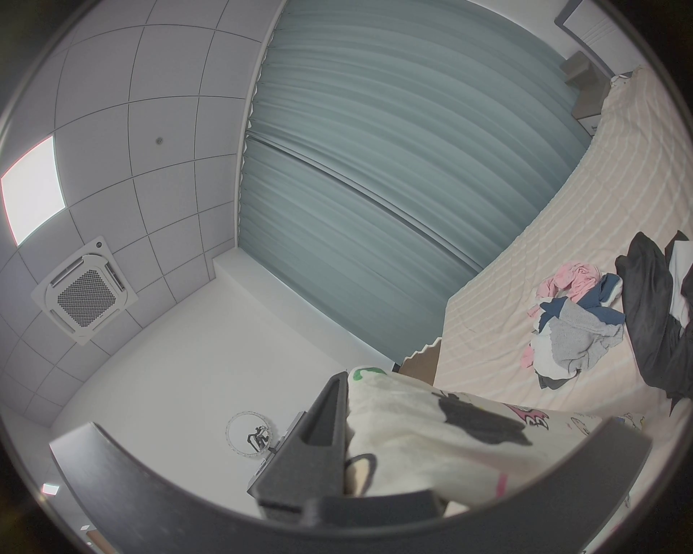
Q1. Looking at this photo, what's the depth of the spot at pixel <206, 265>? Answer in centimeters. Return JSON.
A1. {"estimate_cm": 228.5}

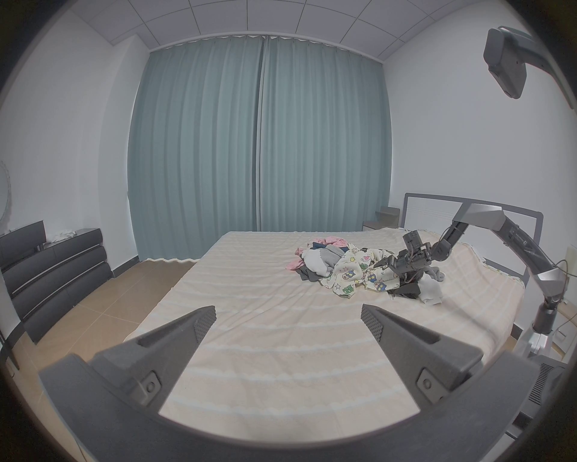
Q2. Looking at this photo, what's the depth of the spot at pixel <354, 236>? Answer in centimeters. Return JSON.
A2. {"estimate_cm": 136.9}

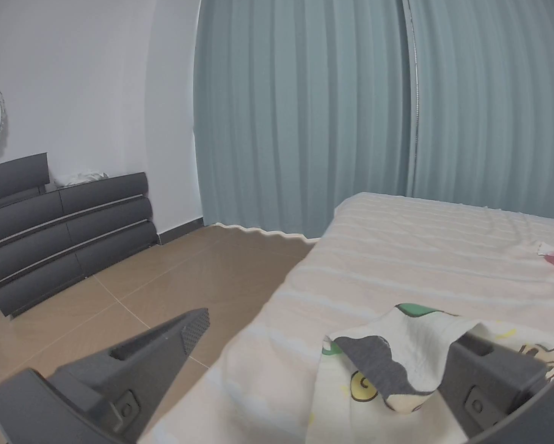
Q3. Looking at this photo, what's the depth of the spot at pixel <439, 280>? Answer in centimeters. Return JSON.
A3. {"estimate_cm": 24.7}

